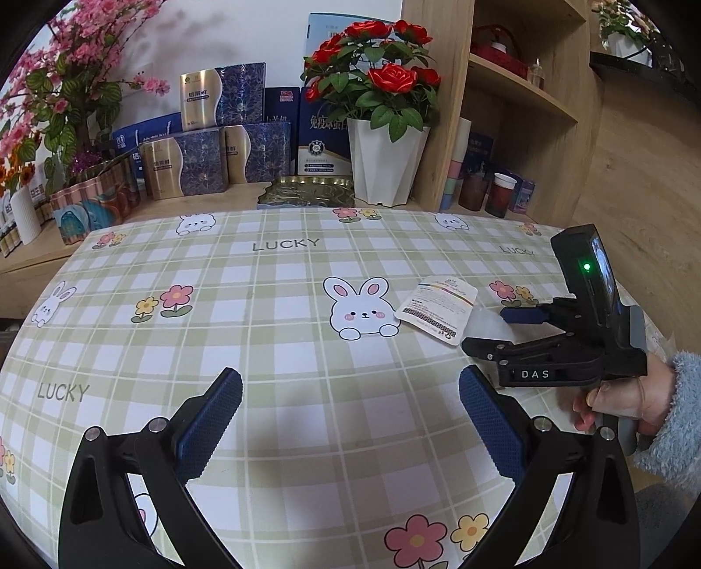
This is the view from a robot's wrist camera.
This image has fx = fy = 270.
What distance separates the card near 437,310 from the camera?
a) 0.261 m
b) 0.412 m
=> a
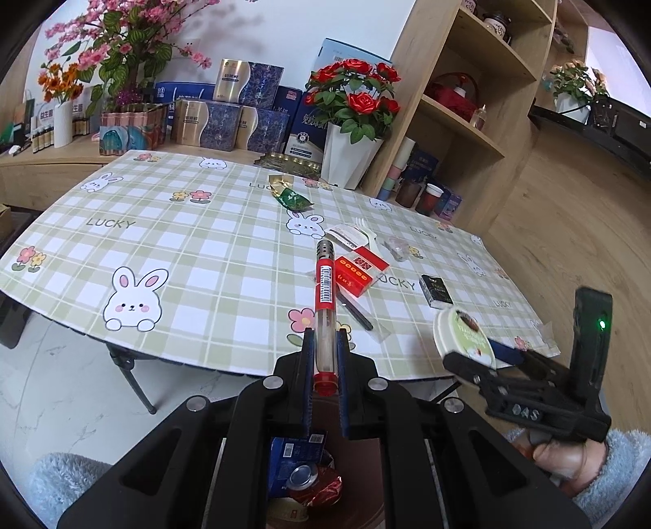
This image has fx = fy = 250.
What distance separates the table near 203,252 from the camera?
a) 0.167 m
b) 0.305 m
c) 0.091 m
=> b
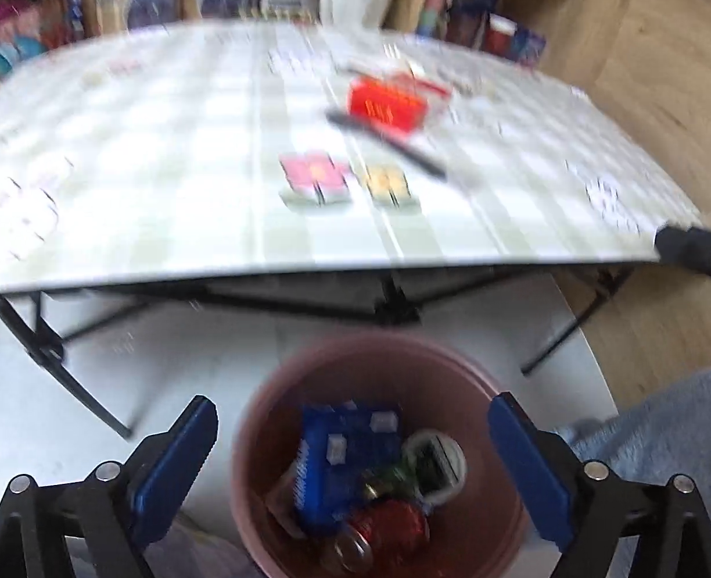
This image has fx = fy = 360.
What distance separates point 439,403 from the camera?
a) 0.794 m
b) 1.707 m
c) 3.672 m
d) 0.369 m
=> d
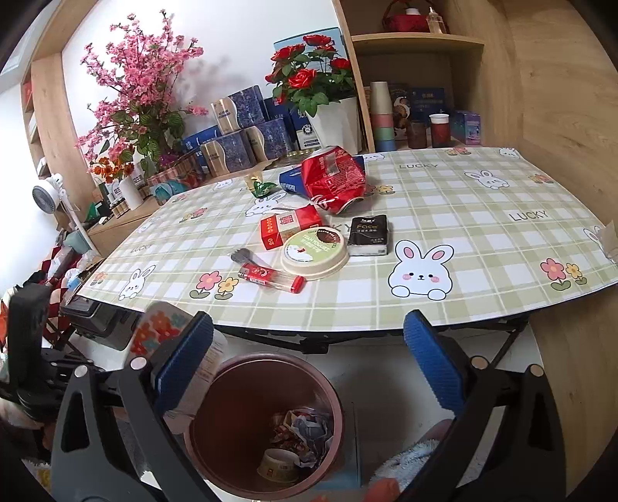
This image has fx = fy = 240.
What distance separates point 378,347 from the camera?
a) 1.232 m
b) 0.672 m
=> b
